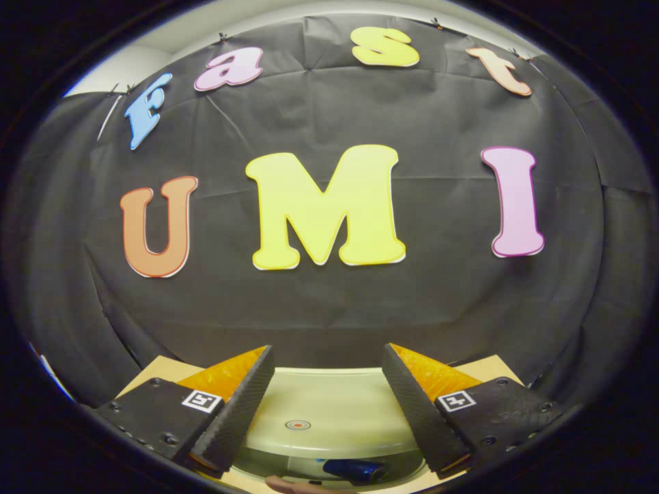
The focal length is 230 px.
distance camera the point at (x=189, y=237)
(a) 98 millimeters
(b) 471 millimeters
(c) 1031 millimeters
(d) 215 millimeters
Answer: (b) 471 millimeters
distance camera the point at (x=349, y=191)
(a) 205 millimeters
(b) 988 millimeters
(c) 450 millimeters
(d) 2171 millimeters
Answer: (c) 450 millimeters
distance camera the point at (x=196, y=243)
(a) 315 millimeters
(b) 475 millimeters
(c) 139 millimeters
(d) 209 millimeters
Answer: (b) 475 millimeters
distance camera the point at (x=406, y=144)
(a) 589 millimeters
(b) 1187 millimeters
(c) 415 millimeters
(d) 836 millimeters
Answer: (c) 415 millimeters
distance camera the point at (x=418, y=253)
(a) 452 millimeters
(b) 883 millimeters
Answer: (a) 452 millimeters
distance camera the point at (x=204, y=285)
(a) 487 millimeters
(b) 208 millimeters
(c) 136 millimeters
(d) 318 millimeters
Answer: (a) 487 millimeters
